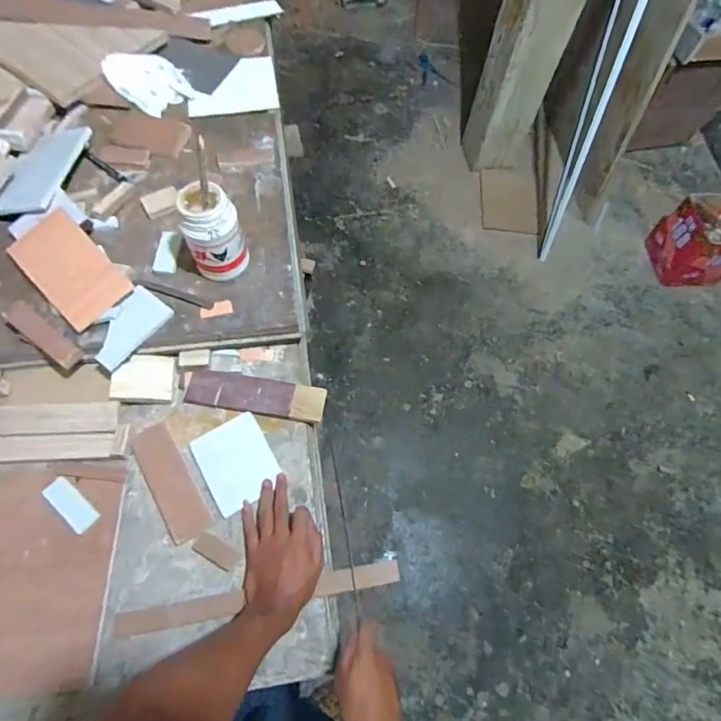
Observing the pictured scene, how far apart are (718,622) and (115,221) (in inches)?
70.55

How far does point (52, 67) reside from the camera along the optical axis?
0.797 meters

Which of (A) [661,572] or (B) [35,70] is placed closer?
(B) [35,70]

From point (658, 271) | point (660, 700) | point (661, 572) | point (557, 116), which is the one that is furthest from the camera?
point (557, 116)

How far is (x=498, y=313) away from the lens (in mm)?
1693

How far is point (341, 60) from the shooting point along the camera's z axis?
7.399ft

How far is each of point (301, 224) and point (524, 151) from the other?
1.076 meters

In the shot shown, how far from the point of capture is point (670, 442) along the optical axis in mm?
1524

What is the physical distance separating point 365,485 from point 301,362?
79.1 cm

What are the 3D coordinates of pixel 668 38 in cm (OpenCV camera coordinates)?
(84.2, -88.1, 124.4)

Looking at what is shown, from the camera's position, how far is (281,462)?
642 millimetres

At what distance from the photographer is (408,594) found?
1.295 metres

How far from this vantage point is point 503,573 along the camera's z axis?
1329 mm

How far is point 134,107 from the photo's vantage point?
2.701 ft

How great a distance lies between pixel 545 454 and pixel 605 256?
2.815 ft

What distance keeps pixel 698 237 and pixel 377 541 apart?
1.577 m

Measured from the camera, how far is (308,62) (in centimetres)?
224.5

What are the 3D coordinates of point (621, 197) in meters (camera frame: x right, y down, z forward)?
(1.099, -0.688, 1.916)

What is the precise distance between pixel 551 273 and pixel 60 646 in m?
1.782

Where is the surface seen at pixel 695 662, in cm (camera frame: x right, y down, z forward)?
(91.6, 82.6, 124.3)

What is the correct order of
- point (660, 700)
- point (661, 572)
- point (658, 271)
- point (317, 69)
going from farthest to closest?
1. point (317, 69)
2. point (658, 271)
3. point (661, 572)
4. point (660, 700)

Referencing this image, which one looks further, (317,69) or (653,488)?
(317,69)

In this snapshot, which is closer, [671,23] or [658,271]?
[671,23]
